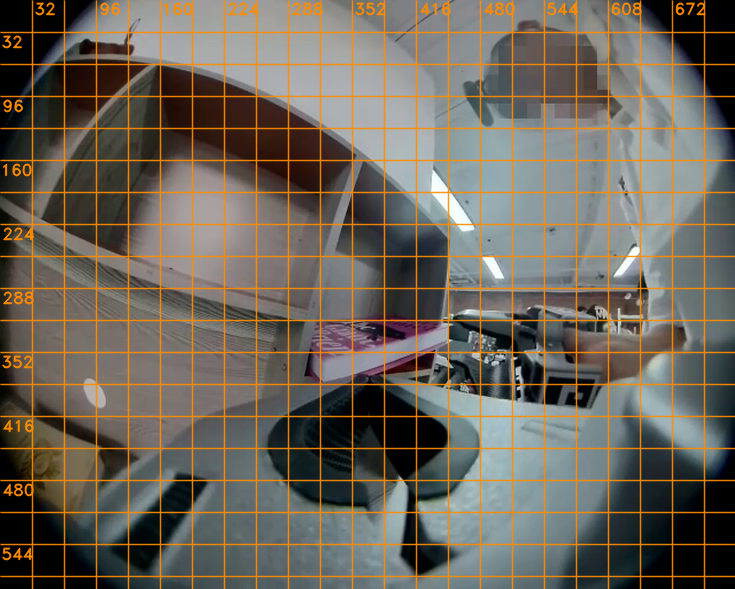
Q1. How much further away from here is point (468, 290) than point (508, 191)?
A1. 2.783 m farther.

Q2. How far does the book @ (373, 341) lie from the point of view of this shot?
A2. Its depth is about 0.189 m.

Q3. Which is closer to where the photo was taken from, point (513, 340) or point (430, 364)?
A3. point (513, 340)

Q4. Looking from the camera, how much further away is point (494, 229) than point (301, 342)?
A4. Around 2.246 m, I think.

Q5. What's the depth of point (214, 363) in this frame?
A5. The depth is 0.195 m.

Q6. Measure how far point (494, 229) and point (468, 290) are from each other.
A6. It's about 2.349 m.

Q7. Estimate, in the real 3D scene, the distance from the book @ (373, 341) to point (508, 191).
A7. The distance is about 2.605 m.

